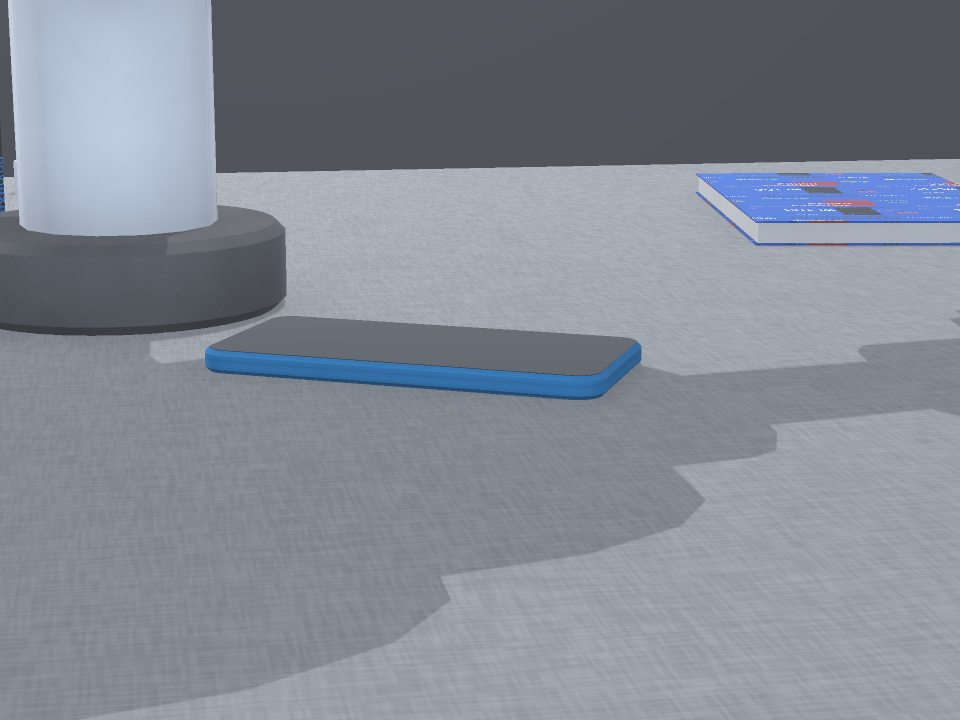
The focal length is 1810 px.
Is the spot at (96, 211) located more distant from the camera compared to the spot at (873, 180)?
no
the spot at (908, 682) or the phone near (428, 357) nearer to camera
The spot at (908, 682) is closer to the camera.
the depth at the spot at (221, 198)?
Approximately 110.6 cm.
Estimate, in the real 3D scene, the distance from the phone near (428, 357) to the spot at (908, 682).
Roughly 28.6 cm in a straight line.
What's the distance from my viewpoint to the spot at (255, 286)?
Roughly 72.4 cm.
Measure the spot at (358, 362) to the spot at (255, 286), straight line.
It's about 12.3 cm.
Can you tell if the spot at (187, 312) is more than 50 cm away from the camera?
yes
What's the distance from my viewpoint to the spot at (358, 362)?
Around 61.5 cm.
